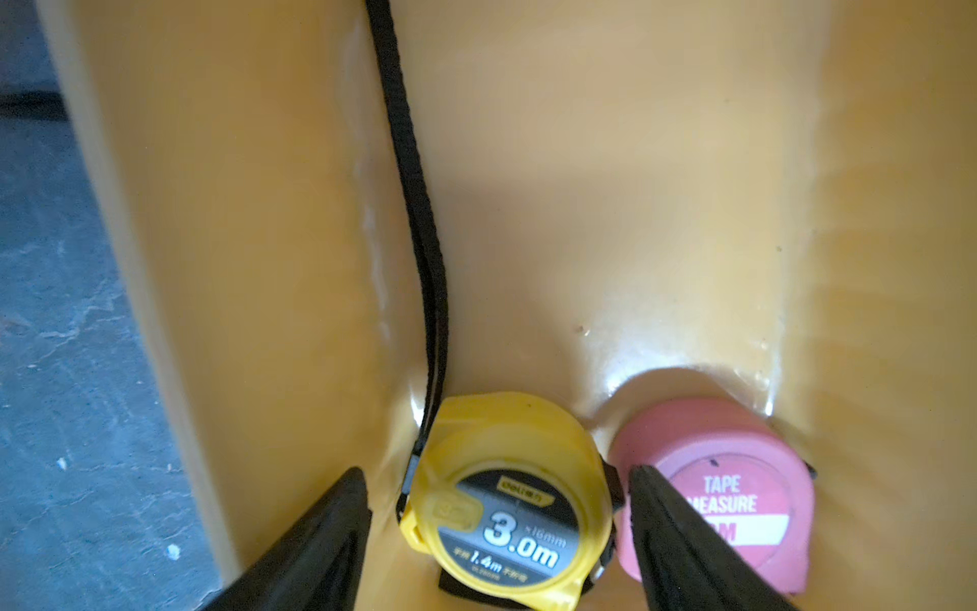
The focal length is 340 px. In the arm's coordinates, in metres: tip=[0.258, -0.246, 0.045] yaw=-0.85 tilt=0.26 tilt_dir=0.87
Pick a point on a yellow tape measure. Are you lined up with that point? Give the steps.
Yellow tape measure: at (510, 497)
Where the gripper would land: (494, 489)
Offset right in the picture ~ 0.004 m
Offset up in the picture ~ -0.001 m
Picture right, in the arm's axes = (cos(yaw), sin(yaw)) = (cos(-0.85), sin(-0.85)) = (0.660, -0.751)
Picture up, in the arm's axes = (-sin(yaw), cos(yaw)) = (0.751, 0.660)
Move = offset right * picture right + offset up * picture up = 0.004 * (0.660, -0.751) + (-0.001) * (0.751, 0.660) = (0.002, -0.004) m
Target = tip + move = (0.258, -0.246) + (0.002, -0.004) = (0.260, -0.250) m
Length of the move = sqrt(0.002**2 + (-0.004)**2) = 0.004 m
Lined up (within 0.02 m)? 0.004 < 0.02, so yes
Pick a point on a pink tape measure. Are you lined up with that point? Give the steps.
Pink tape measure: at (731, 492)
Where the gripper would land: (494, 489)
Offset right in the picture ~ 0.069 m
Offset up in the picture ~ -0.005 m
Picture right, in the arm's axes = (cos(yaw), sin(yaw)) = (cos(-0.85), sin(-0.85)) = (0.660, -0.751)
Picture up, in the arm's axes = (-sin(yaw), cos(yaw)) = (0.751, 0.660)
Move = offset right * picture right + offset up * picture up = 0.069 * (0.660, -0.751) + (-0.005) * (0.751, 0.660) = (0.042, -0.055) m
Target = tip + move = (0.258, -0.246) + (0.042, -0.055) = (0.300, -0.301) m
Length of the move = sqrt(0.042**2 + (-0.055)**2) = 0.069 m
Lined up (within 0.02 m)? 0.069 >= 0.02, so no
